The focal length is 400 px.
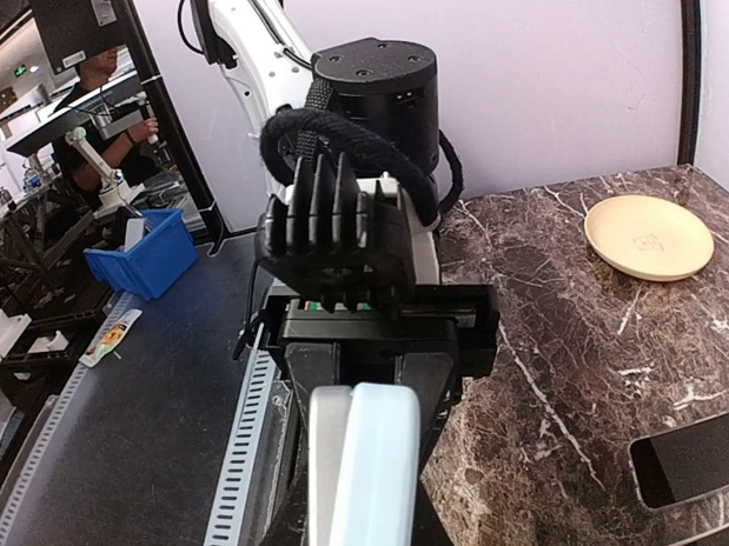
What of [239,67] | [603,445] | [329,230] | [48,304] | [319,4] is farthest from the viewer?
[48,304]

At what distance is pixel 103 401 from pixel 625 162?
3.415ft

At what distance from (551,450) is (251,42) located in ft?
1.429

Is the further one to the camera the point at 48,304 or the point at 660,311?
the point at 48,304

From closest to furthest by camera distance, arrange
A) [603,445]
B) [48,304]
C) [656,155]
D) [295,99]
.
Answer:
[295,99]
[603,445]
[656,155]
[48,304]

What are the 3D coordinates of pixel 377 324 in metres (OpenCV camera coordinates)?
(0.005, 0.020, 0.153)

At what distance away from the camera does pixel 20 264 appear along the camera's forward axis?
2.496 meters

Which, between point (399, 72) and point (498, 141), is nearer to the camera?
point (399, 72)

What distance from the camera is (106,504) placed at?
1.159 feet

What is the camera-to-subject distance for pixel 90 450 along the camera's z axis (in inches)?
16.67

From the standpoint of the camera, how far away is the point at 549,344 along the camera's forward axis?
413 mm

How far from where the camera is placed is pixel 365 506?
56 millimetres

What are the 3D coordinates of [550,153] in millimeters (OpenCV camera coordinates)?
(356, -227, 694)

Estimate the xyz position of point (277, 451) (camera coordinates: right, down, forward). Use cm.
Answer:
(-9.0, 18.5, 38.6)

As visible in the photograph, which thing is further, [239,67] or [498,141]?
[498,141]

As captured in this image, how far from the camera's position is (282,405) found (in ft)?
1.415

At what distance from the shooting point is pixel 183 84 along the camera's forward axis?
621 mm

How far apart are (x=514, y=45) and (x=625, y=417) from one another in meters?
0.589

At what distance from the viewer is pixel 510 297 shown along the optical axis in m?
0.485

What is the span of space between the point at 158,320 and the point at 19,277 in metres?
3.136

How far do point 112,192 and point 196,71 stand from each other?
2.369ft

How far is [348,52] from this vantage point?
176 millimetres

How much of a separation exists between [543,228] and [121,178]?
4.076ft
